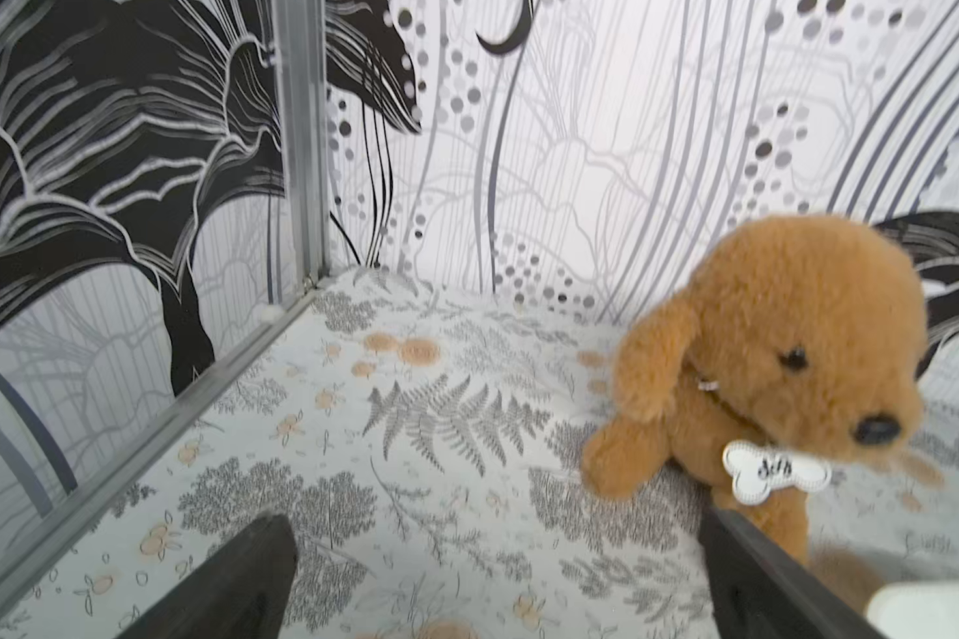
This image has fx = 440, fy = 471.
Question: Operator question: is the brown plush dog on the right of the gripper? (yes/no)
Answer: Yes

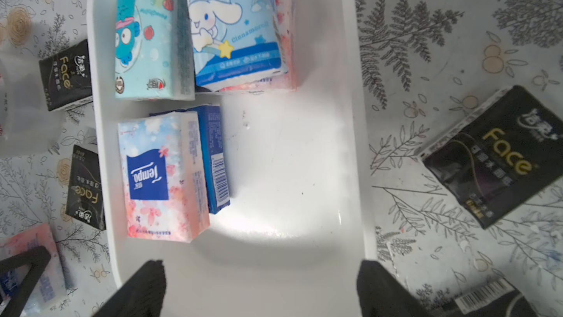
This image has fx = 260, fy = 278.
Question: Operator question: is the storage box seen at (294, 154) on the right of the gripper? (yes/no)
Answer: Yes

